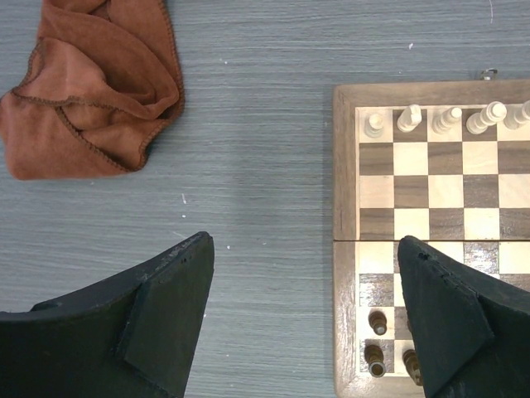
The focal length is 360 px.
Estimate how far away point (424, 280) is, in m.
0.11
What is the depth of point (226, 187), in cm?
36.1
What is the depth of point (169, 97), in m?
0.35
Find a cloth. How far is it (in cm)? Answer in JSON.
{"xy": [94, 101], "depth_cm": 29.9}
